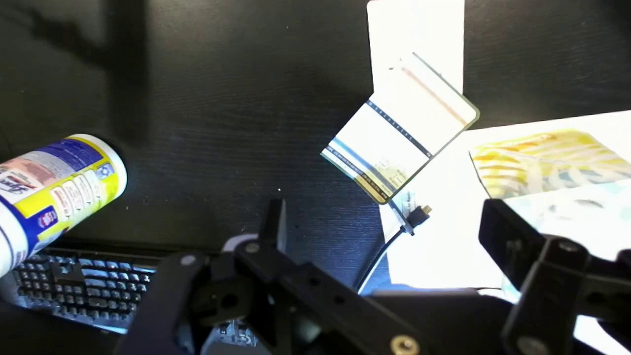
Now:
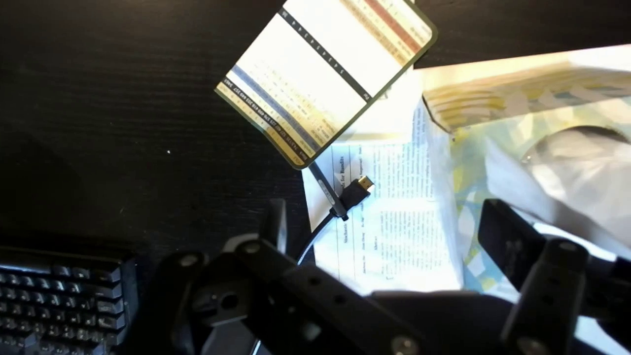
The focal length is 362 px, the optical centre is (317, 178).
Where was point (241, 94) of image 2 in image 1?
[339, 155]
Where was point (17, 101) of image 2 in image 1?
[169, 158]
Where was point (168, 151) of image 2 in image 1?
[279, 189]
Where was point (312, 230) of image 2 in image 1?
[386, 241]
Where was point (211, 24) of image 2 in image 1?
[313, 105]
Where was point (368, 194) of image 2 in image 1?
[428, 216]
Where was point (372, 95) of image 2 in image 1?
[433, 154]
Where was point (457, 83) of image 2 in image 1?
[494, 140]
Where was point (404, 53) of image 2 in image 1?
[456, 126]
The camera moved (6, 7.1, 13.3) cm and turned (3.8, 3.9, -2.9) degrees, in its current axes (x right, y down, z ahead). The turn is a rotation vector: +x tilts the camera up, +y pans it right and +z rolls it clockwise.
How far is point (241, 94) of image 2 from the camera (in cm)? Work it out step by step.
Match in image 1: (339, 155)
Lens distortion: small
Corrected for the turn = (339, 155) rotated by (-3.8, -3.9, 2.9) degrees = (315, 180)
Shift in y = 180 - 94 = 86 px
Pixels from centre = 180 - 178 = 2 px
Depth = (focal length * move down - pixels from centre * move ahead) / shift = (362 * 7.1 - 2 * 13.3) / 86 = (2570.2 - 26.6) / 86 = 2543.6 / 86 = 29.6 cm
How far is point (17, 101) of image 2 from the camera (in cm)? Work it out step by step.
Match in image 1: (169, 158)
Lens distortion: small
Corrected for the turn = (169, 158) rotated by (-3.8, -3.9, 2.9) degrees = (140, 173)
Shift in x = 140 - 17 = 123 px
Pixels from centre = 140 - 317 = -177 px
Depth = (focal length * move right - pixels from centre * move ahead) / shift = (362 * 6 - (-177) * 13.3) / 123 = (2172 - (-2354.1)) / 123 = 4526.1 / 123 = 36.8 cm
